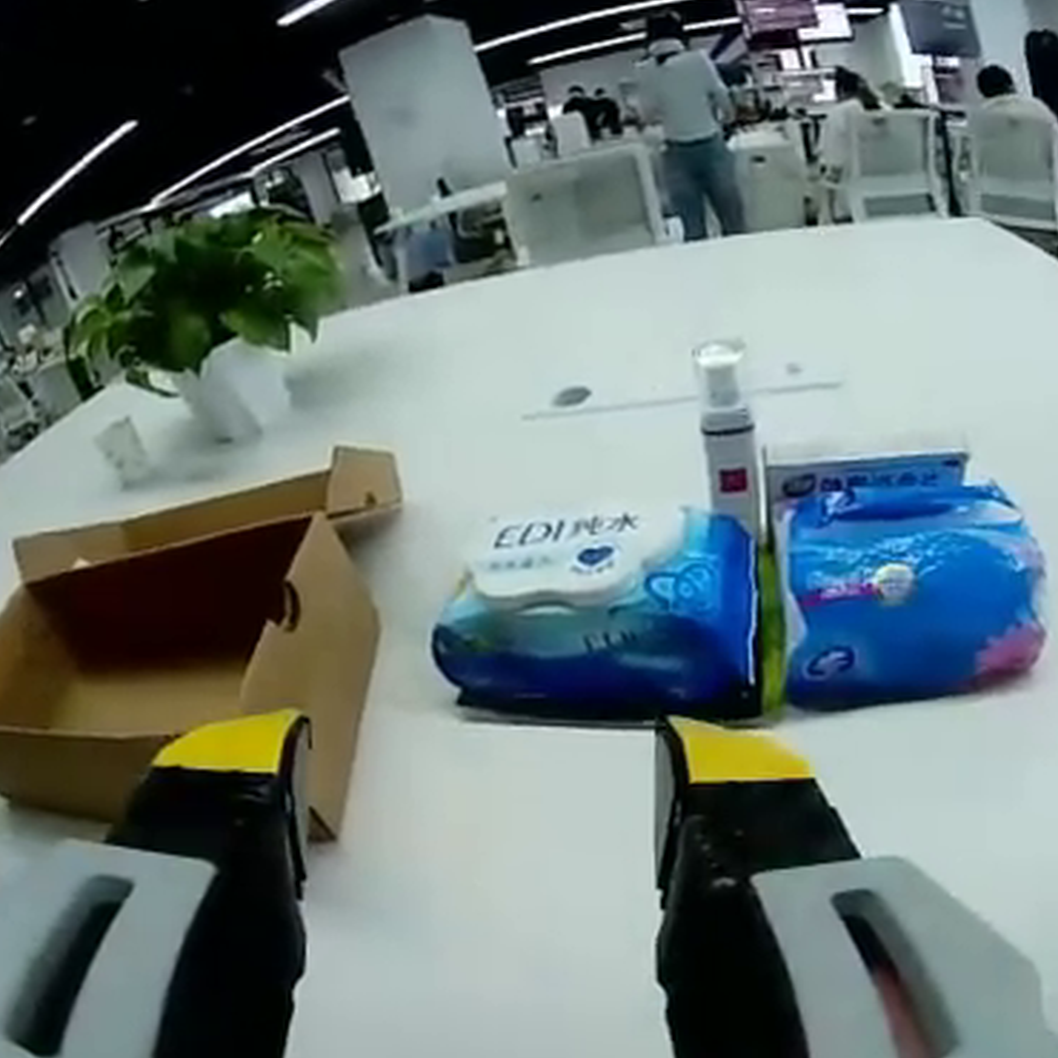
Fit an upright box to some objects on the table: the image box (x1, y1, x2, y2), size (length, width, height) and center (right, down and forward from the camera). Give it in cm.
- blue wet wipes pack: [432, 506, 755, 718]; [14.4, 6.9, 6.8]; [3.3, 4.2, 28.4] cm

